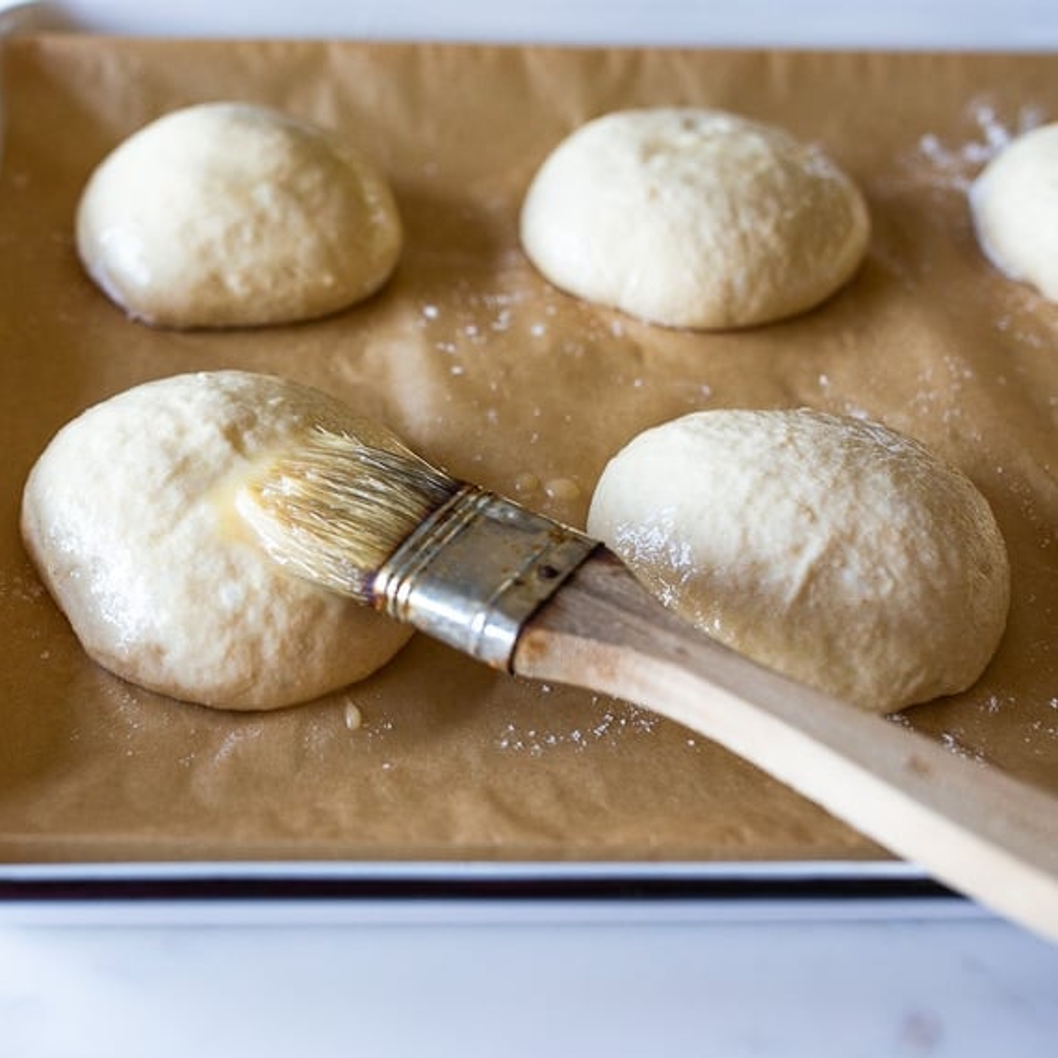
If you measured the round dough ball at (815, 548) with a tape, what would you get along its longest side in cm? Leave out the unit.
9.1
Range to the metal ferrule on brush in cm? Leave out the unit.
40.6
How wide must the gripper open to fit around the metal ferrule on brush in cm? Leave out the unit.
3.5
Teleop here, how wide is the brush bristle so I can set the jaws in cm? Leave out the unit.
3.4
